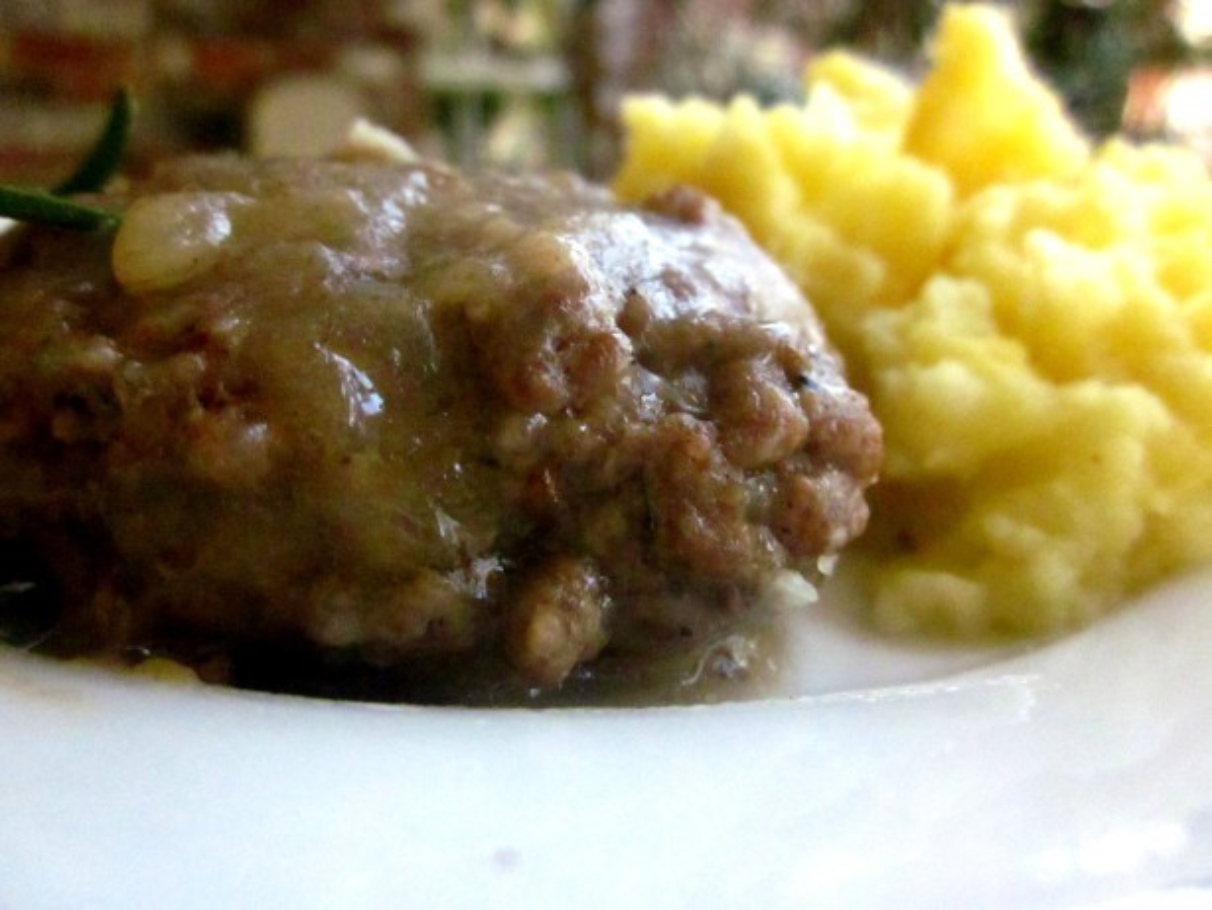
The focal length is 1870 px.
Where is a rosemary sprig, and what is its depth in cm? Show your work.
Pixel: (103, 149)
Endpoints: (79, 192), (133, 99)
Size in the image = sqrt((133 - 79)^2 + (192 - 99)^2) = 108 px
Physical size: about 1.1 cm
Depth = focal length * physical size / size in the image = 1870 * 1.1 / 108 = 19.0 cm
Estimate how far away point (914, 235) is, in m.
0.227
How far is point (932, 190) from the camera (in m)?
0.228
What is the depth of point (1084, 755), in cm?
15.4
